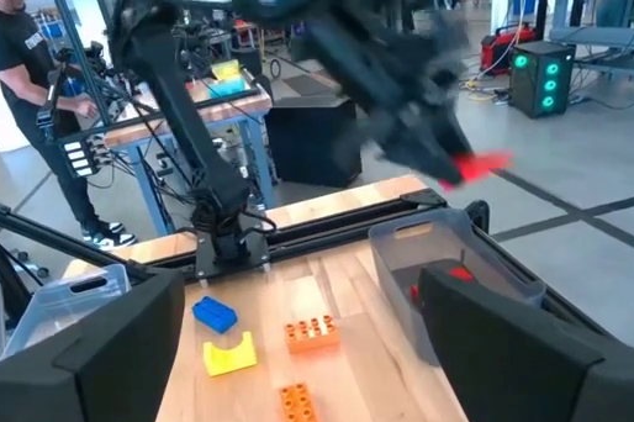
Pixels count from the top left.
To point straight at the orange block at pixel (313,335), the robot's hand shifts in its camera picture down.
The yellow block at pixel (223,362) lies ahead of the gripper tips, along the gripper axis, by 12.3 in.
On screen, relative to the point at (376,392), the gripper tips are higher.
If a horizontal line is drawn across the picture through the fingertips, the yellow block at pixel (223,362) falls below it.
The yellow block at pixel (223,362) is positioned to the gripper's left.
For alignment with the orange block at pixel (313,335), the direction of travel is right.
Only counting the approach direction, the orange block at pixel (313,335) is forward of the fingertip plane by 12.5 in.
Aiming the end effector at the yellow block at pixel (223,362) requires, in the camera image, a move down.
